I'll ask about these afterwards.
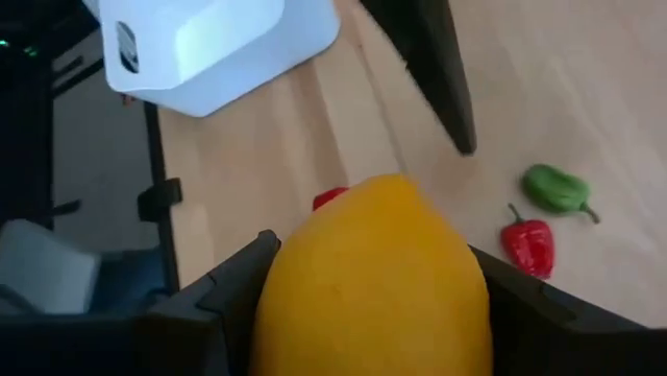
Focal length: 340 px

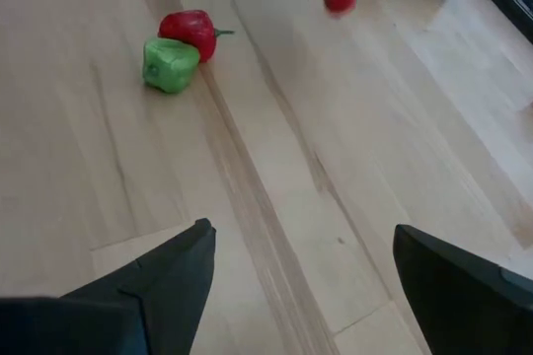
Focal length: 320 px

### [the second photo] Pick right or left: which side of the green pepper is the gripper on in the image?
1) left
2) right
2

